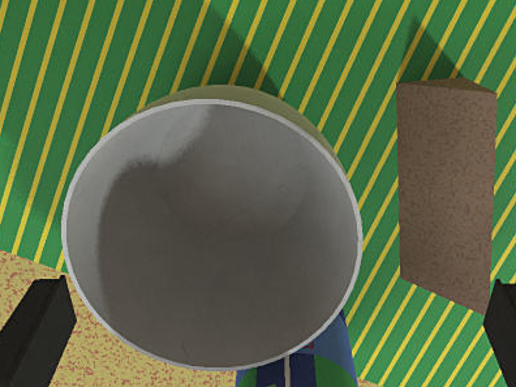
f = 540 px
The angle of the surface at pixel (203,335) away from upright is 2°.
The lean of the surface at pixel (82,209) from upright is 2°.
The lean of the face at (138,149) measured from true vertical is 18°.
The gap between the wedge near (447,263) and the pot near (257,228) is 3.9 centimetres.
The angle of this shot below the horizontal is 69°.
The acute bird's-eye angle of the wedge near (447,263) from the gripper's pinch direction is 84°.
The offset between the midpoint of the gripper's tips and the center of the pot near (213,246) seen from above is 2.5 centimetres.
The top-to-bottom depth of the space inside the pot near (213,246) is 7.5 centimetres.
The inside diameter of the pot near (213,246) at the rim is 9.9 centimetres.
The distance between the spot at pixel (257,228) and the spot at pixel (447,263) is 9.1 centimetres.
